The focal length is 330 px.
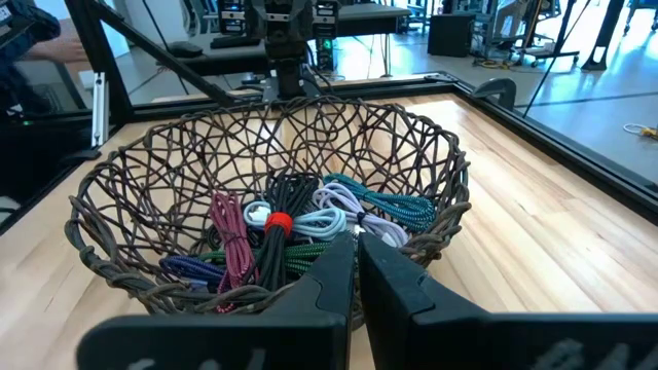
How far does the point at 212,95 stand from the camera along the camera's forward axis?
0.70 metres

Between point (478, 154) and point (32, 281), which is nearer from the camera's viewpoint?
point (32, 281)

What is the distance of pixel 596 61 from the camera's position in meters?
3.65

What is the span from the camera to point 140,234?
0.34m

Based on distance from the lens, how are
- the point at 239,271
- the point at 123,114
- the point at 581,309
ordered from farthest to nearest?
the point at 123,114 > the point at 581,309 > the point at 239,271

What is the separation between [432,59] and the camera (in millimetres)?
4075

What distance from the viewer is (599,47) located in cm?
360.1

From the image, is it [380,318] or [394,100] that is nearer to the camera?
[380,318]

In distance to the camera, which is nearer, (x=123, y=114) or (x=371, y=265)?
(x=371, y=265)

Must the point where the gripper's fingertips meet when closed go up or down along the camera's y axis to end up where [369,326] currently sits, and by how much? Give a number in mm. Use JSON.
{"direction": "down", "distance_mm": 19}

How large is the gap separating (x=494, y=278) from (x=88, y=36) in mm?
744

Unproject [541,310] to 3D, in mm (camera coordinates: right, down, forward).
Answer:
(169, 97, 259)

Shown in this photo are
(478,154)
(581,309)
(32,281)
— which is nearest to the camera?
(581,309)

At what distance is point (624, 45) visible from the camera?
4338 mm

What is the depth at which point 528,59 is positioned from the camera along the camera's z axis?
376.2cm

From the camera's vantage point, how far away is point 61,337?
262mm

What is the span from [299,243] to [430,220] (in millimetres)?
110

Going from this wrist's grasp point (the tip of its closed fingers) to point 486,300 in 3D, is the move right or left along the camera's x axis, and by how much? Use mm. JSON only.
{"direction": "right", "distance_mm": 121}

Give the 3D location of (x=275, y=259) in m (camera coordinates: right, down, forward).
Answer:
(-0.036, 0.051, 0.234)

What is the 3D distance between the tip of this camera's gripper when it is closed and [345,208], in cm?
19.1

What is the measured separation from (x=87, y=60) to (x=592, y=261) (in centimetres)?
81.7

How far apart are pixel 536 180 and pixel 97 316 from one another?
1.611ft

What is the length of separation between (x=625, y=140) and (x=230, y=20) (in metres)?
2.87

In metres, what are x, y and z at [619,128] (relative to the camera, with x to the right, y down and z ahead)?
(2.177, -0.432, 2.446)

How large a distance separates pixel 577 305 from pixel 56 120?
92.1 cm

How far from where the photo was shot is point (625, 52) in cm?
410.9

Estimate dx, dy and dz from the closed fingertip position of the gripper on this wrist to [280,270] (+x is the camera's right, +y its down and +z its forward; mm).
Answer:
(-42, 39, 120)
